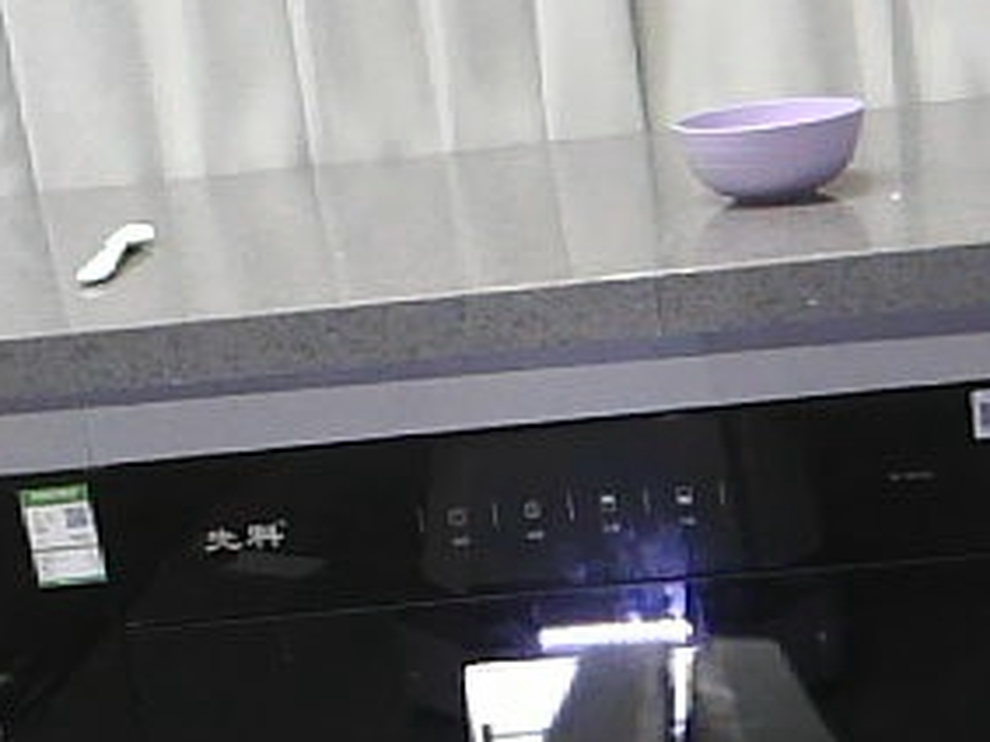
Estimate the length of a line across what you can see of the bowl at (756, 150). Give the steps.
True span ≈ 11.2 cm
Edges: (683, 150), (851, 150)
Span in the image = 851 - 683 = 168 px
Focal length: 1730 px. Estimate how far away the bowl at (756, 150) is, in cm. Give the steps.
Depth = focal length × true span / span in the image = 1730 × 11.2 / 168 = 115.3 cm
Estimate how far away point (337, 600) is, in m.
1.097
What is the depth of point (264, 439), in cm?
107.0
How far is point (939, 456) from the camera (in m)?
0.981
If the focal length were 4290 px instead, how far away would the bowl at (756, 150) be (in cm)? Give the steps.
Depth = focal length × true span / span in the image = 4290 × 11.2 / 168 = 286.0 cm
